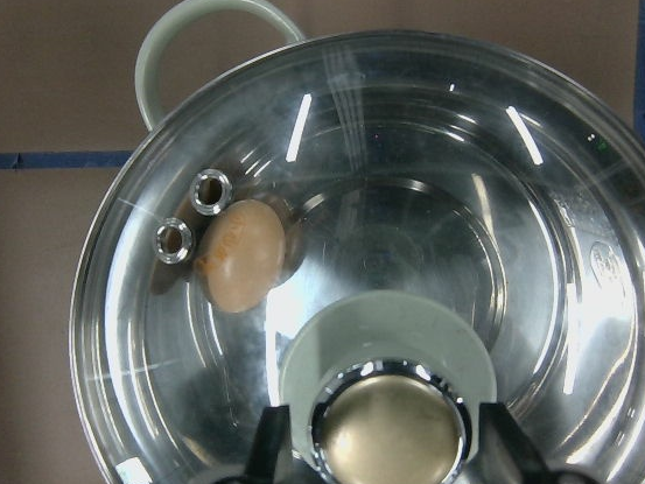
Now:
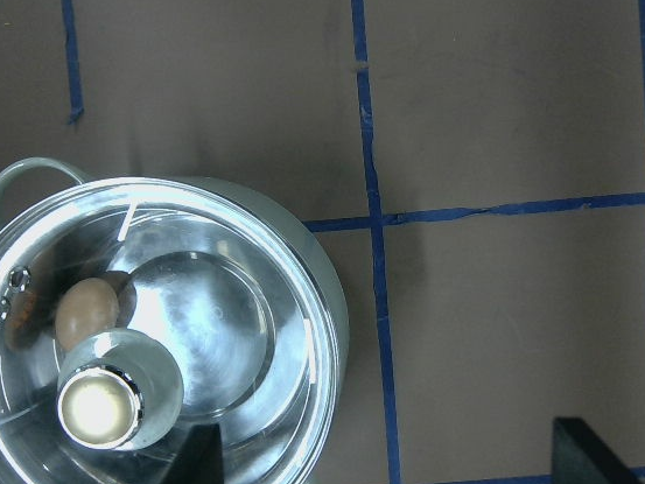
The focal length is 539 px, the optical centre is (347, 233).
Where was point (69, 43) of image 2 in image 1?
out of view
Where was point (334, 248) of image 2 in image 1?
hidden
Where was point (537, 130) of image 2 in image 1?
out of view
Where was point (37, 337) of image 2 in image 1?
[181, 281]
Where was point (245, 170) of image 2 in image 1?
hidden
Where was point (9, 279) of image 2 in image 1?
[171, 189]
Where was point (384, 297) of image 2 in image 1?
hidden
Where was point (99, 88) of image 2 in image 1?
out of view
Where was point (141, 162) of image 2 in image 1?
hidden
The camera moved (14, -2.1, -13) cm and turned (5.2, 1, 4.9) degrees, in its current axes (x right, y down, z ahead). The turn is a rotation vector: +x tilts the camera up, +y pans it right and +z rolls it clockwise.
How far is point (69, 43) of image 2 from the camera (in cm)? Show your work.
Match in image 1: out of view, so can't triangulate
Depth ≈ 45.0 cm
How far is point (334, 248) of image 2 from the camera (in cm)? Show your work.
Match in image 1: hidden, so can't triangulate
Depth ≈ 45.6 cm
